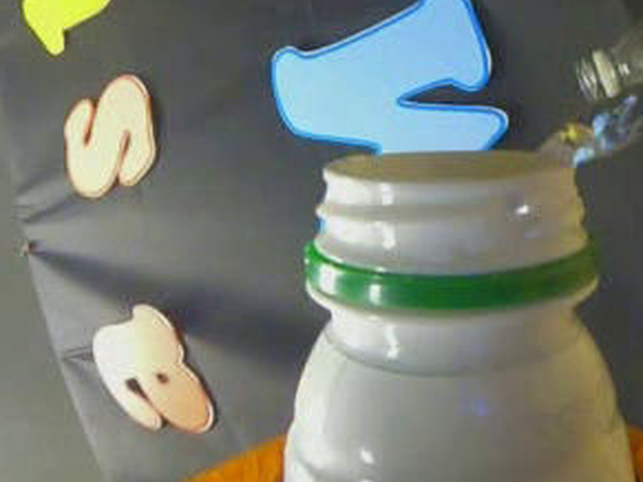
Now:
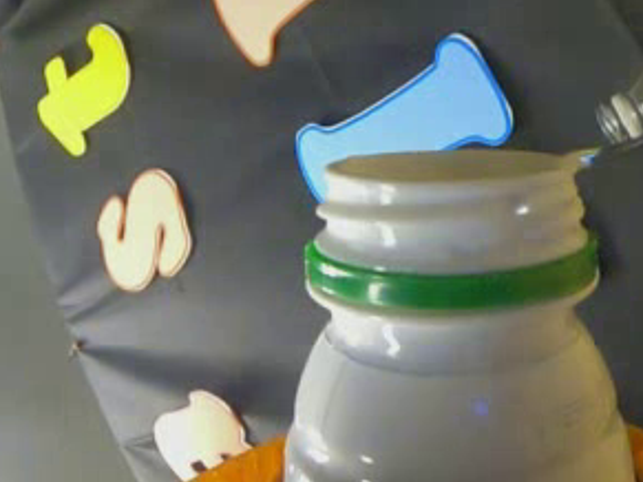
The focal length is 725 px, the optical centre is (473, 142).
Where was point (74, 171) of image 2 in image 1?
[49, 70]
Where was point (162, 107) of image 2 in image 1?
[145, 14]
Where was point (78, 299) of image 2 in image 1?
[35, 200]
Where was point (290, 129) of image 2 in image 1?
[268, 50]
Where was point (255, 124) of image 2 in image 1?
[234, 41]
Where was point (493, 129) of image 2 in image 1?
[472, 75]
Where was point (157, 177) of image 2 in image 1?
[130, 84]
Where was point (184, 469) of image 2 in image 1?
[122, 392]
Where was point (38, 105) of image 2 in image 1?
[23, 1]
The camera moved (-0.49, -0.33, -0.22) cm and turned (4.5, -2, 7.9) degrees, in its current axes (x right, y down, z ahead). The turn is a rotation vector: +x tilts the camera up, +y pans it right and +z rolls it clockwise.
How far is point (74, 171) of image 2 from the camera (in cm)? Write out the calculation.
Same point in image 1: (49, 70)
Lens distortion: too large to triangulate
Depth ≈ 111.9 cm
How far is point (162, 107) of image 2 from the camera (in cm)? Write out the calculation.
Same point in image 1: (145, 14)
Lens distortion: too large to triangulate
Depth ≈ 101.5 cm
